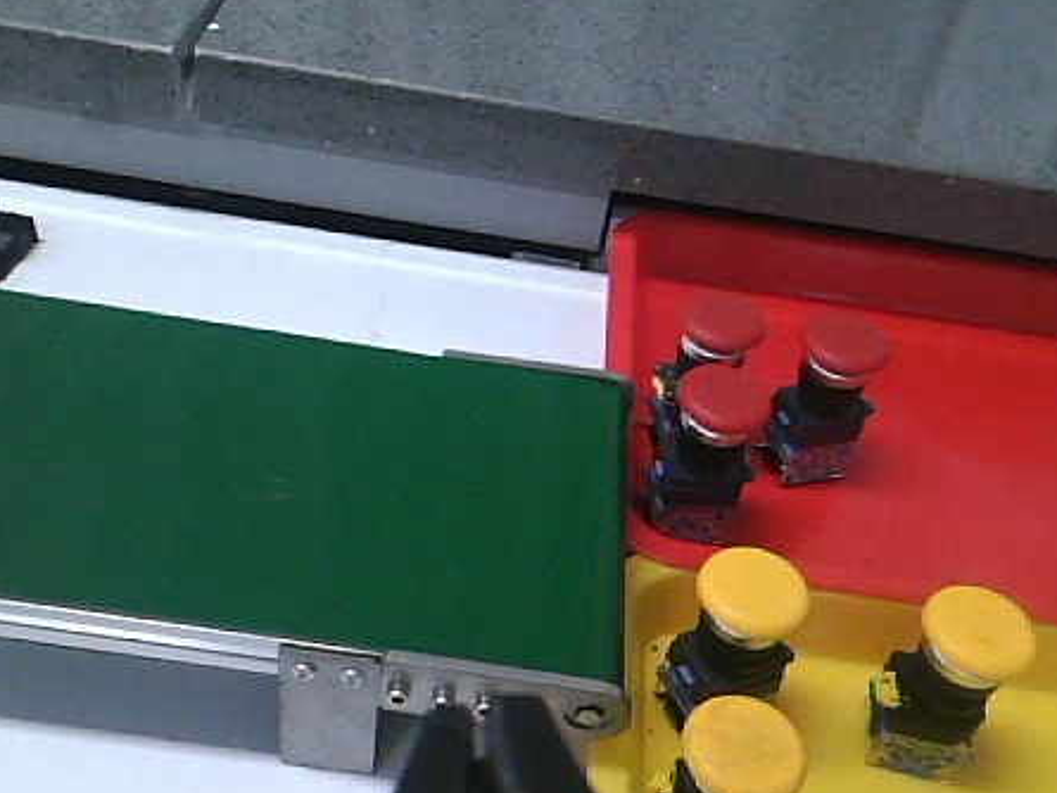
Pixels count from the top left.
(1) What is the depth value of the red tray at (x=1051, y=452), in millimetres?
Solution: 571
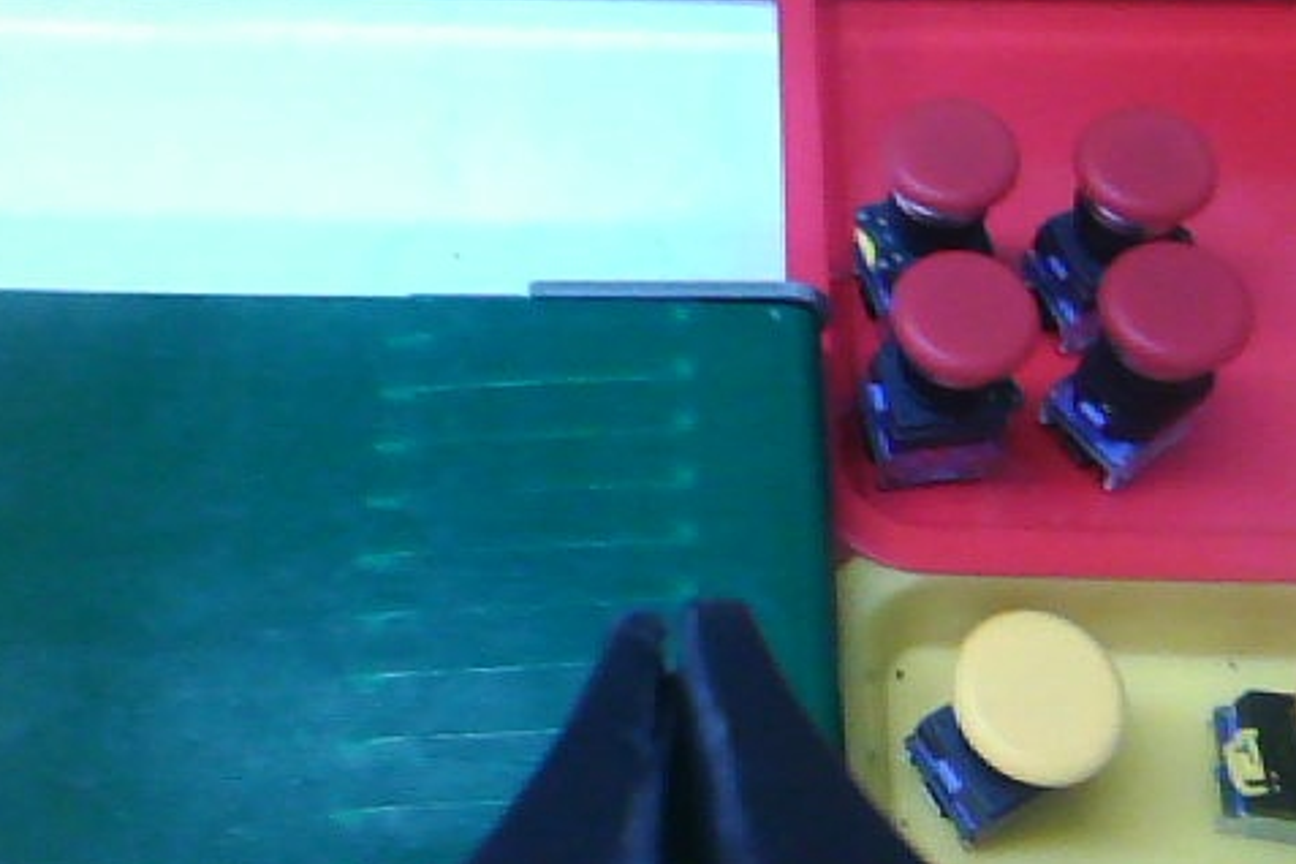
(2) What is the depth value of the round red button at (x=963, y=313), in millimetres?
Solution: 341
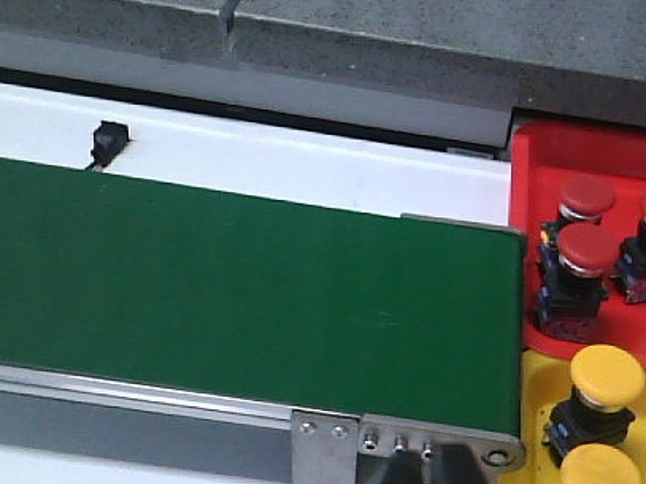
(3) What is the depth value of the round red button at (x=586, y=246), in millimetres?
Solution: 460
